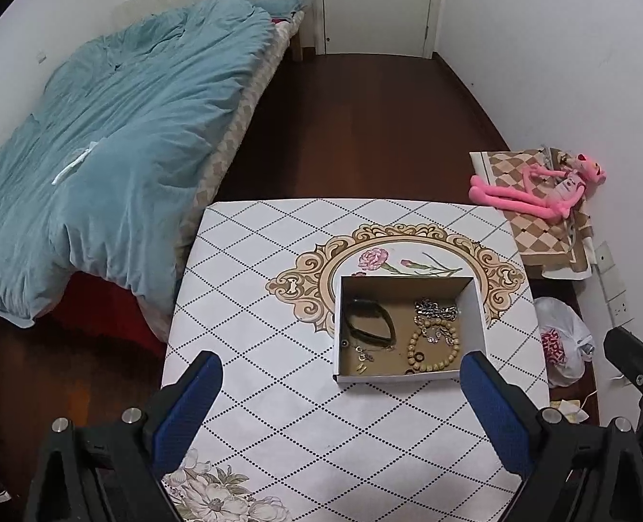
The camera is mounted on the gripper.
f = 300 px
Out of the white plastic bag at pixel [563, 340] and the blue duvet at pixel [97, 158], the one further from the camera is the white plastic bag.
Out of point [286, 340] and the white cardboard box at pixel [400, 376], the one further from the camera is point [286, 340].
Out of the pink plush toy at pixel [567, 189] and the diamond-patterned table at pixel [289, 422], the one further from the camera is the pink plush toy.
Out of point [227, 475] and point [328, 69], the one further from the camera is point [328, 69].
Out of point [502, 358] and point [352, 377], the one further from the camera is point [502, 358].
